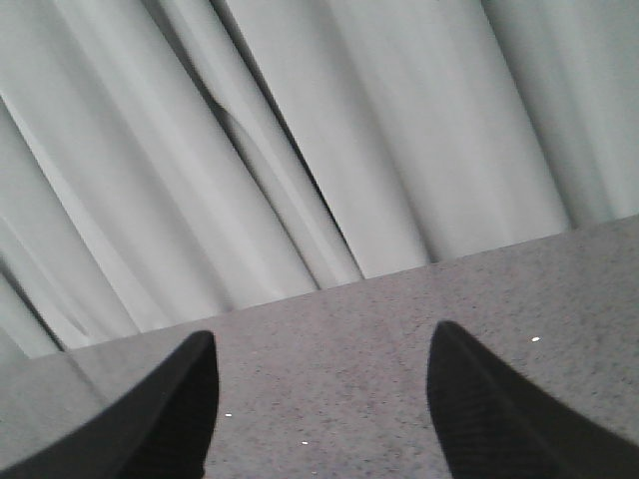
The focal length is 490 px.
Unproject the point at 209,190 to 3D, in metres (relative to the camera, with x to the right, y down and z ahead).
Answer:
(-0.161, -0.055, 0.688)

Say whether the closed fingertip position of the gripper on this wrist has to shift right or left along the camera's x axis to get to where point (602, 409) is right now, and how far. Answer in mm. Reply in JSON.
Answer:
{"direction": "right", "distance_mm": 193}

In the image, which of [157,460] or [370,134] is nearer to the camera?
[157,460]

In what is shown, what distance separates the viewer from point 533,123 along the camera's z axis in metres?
0.530

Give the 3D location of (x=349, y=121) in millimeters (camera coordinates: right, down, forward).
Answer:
(32, -128, 581)

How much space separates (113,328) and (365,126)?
0.604 m

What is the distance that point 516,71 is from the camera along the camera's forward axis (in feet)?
1.679

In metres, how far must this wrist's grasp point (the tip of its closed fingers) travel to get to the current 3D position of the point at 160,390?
0.043

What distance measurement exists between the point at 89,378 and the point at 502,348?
657 millimetres

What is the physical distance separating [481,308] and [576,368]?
0.127 metres

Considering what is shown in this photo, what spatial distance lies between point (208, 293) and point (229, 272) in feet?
0.179

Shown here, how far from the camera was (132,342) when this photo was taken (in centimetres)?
85.0

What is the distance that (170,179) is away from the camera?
0.734m

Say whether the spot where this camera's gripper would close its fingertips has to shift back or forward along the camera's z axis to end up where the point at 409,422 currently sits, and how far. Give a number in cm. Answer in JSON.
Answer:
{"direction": "forward", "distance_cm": 29.4}

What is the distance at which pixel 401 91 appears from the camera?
569 millimetres

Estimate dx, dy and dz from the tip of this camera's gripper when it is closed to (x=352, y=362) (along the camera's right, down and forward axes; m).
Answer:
(0.031, 0.110, 0.403)

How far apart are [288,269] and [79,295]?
1.328 ft

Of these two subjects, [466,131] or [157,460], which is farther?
[466,131]

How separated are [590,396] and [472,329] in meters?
0.134

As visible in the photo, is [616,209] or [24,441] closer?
[616,209]

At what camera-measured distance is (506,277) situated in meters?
0.529

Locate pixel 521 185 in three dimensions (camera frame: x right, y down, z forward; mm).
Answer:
(220, -49, 546)

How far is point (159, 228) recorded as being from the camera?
75.5cm

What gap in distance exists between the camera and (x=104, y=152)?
0.713 m

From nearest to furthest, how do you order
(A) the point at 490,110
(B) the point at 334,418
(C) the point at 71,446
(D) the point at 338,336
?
(C) the point at 71,446 → (B) the point at 334,418 → (A) the point at 490,110 → (D) the point at 338,336

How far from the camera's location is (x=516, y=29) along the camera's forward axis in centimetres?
49.5

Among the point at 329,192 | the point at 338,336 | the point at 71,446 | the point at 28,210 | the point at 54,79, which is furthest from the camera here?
the point at 28,210
